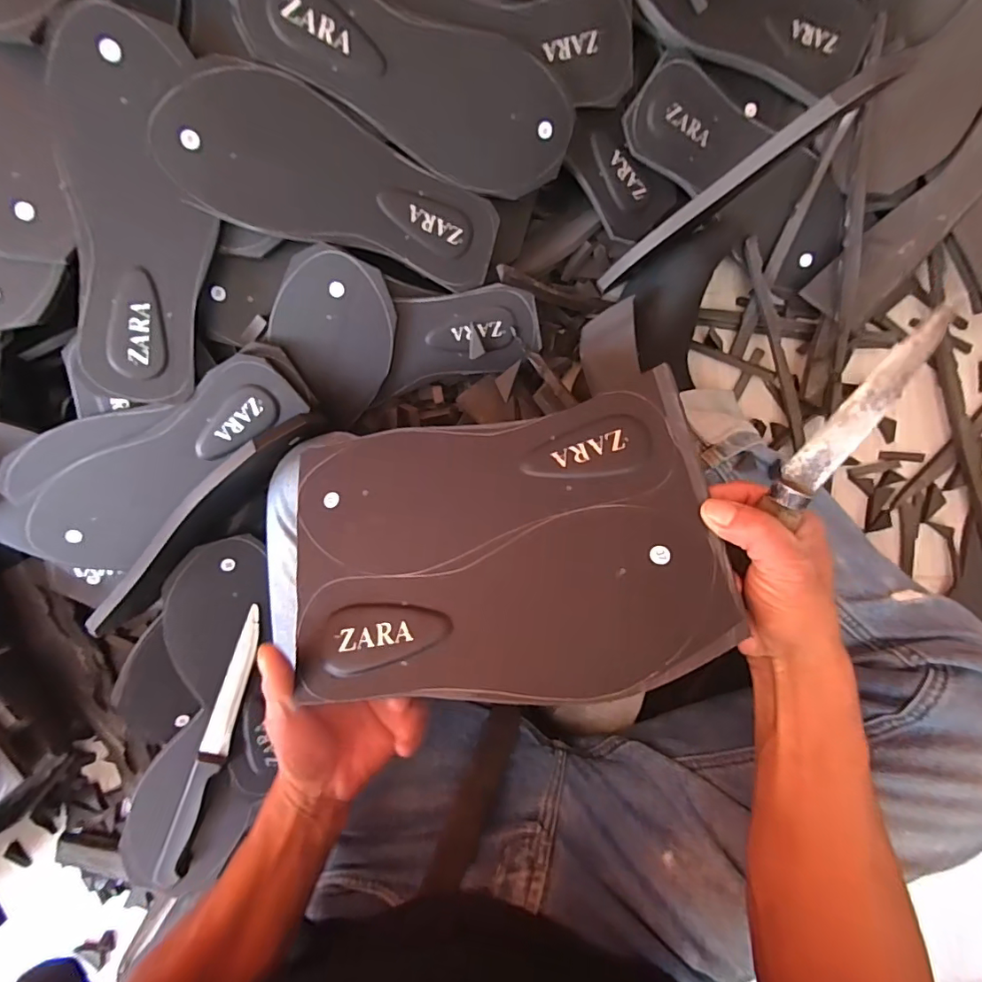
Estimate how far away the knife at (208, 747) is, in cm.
45.2
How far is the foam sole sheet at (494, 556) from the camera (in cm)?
30.1
